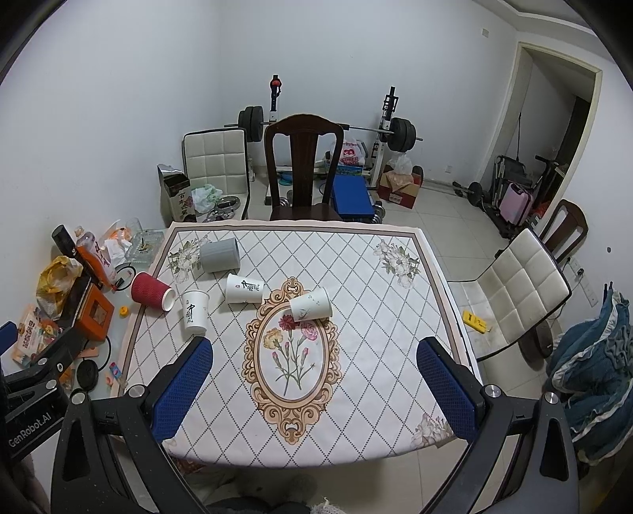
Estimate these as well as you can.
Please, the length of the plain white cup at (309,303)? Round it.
4 inches
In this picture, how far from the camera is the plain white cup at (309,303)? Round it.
22 inches
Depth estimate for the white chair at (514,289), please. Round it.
34 inches
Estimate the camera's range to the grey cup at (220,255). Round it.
24 inches
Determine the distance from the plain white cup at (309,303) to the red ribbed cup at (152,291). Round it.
16 inches
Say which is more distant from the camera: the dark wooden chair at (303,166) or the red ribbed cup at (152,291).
the dark wooden chair
